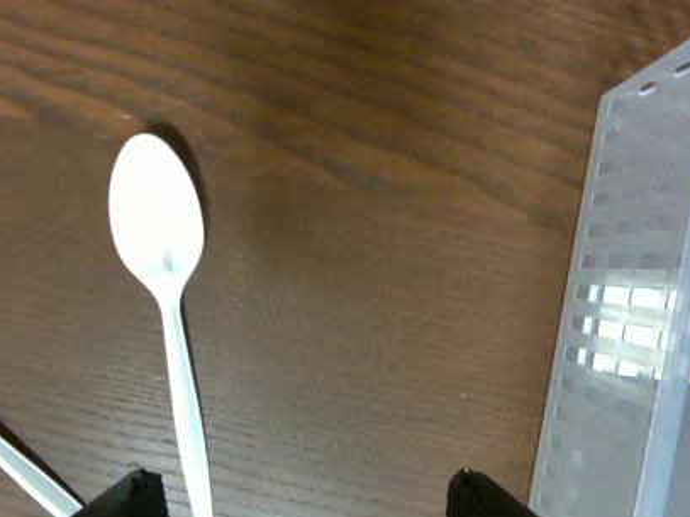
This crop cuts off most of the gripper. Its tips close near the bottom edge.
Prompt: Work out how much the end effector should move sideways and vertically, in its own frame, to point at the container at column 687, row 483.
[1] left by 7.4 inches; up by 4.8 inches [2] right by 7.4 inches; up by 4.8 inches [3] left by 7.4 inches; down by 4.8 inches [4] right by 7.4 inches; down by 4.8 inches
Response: [4]

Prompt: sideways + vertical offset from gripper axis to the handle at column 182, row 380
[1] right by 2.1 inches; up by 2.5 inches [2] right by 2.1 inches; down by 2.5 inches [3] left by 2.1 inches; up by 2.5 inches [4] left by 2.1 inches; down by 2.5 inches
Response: [4]

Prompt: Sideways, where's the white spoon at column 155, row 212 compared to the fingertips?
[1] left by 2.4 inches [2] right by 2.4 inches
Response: [1]

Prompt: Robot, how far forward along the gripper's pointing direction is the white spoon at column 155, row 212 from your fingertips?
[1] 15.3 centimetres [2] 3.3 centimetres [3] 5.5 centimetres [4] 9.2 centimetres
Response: [1]

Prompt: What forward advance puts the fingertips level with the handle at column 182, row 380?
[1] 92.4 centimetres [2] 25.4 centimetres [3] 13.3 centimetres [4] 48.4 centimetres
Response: [3]

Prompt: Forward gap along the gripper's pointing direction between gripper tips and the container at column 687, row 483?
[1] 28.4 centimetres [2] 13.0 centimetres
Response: [2]

